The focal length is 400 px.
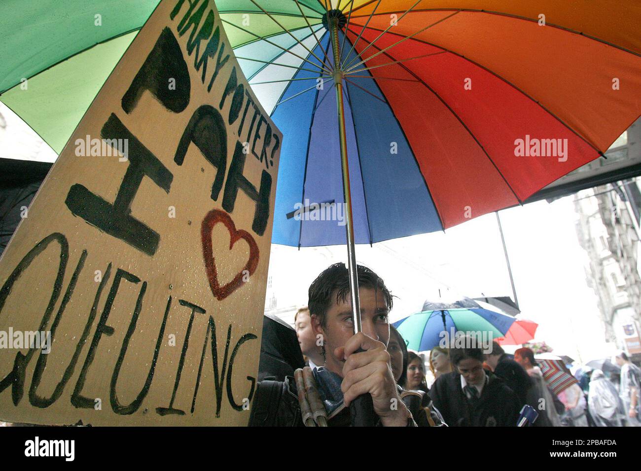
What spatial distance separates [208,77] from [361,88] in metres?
1.29

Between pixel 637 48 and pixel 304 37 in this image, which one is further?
pixel 304 37

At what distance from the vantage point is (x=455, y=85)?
86.4 inches

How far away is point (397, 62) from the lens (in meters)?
1.95

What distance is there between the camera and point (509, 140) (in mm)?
2189

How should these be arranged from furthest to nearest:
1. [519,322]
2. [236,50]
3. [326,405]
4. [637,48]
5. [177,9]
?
[519,322]
[236,50]
[637,48]
[326,405]
[177,9]

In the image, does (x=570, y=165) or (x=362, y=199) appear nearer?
(x=570, y=165)

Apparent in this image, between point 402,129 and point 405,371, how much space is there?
5.96 feet

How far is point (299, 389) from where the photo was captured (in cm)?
131

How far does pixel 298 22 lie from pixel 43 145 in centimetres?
1299

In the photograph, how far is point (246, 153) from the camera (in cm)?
132

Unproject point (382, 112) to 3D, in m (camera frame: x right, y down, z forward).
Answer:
(0.37, -0.73, 2.37)

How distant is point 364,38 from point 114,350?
1.92 meters

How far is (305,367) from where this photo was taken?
4.60ft

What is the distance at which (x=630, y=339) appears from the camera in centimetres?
1639

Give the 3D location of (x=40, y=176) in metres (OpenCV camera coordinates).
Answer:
(-1.25, -0.26, 1.79)

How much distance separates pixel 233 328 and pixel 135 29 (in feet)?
4.56

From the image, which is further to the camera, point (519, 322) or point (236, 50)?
point (519, 322)

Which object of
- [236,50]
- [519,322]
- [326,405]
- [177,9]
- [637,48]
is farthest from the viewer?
[519,322]

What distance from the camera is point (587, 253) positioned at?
22500 mm

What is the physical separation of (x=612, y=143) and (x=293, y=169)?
1676mm

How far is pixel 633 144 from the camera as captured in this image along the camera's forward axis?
335 cm

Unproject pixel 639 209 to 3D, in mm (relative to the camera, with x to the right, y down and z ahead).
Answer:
(7963, -647, 10000)
